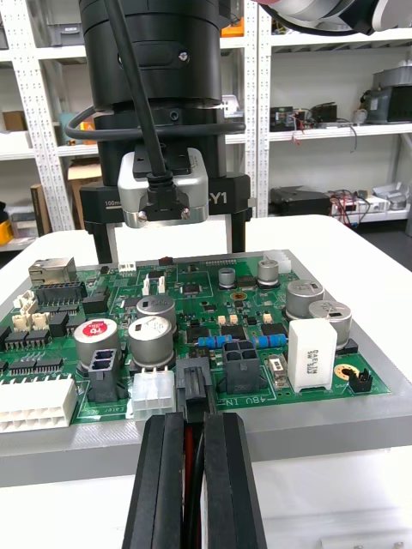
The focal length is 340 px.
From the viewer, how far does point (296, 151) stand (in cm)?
253.9

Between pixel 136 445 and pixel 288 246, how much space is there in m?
0.582

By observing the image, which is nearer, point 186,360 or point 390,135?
point 186,360

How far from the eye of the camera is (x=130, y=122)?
0.206 m

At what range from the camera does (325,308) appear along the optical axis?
0.148 m

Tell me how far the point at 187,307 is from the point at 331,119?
275.5cm

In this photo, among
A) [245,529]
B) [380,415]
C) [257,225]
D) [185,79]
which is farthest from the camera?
[257,225]

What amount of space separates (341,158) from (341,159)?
0.013m

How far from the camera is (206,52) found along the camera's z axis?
0.205 m

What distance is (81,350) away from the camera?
0.463 feet

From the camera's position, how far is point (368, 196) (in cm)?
251.6

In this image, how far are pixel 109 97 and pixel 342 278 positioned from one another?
43.0 cm

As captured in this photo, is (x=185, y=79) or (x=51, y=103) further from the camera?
(x=51, y=103)

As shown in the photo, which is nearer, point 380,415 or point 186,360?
point 380,415

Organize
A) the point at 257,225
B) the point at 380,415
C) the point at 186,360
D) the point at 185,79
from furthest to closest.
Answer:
the point at 257,225 → the point at 185,79 → the point at 186,360 → the point at 380,415

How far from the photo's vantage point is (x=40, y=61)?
2.012 m

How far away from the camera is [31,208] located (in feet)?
7.834

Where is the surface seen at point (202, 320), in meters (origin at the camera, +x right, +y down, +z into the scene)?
(0.000, 0.024, 0.172)

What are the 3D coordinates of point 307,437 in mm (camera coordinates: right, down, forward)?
(34, 54, 110)

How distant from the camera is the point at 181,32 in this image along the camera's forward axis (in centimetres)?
19.3

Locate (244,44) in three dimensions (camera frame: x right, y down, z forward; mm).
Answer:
(245, -1370, 1989)

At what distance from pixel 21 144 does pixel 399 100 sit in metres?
2.520
